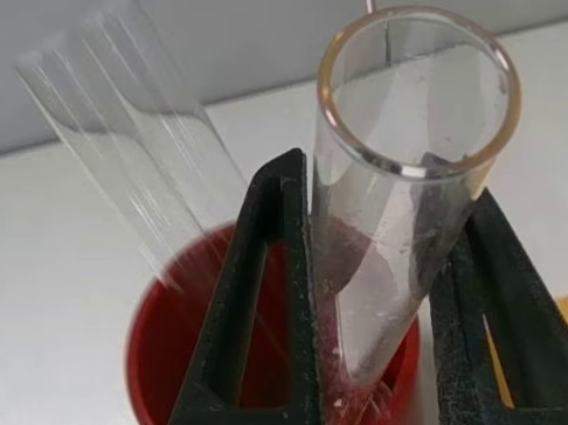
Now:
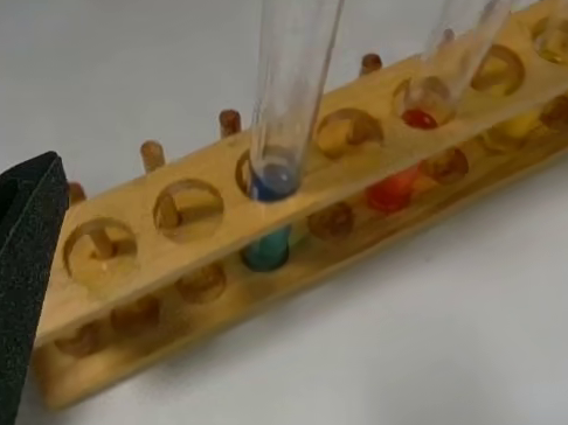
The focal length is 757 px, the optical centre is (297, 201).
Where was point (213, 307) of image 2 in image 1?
out of view
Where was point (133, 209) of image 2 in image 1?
out of view
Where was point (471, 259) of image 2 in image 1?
out of view
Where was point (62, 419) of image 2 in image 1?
out of view
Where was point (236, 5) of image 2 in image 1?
out of view
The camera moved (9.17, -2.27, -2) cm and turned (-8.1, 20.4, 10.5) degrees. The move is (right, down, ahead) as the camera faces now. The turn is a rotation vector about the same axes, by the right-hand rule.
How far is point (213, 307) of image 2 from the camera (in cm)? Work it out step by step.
In image 1: out of view, so can't triangulate
Depth by eye: about 30.4 cm
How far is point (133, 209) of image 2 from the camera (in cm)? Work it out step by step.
In image 1: out of view, so can't triangulate
Depth by eye: about 23.8 cm
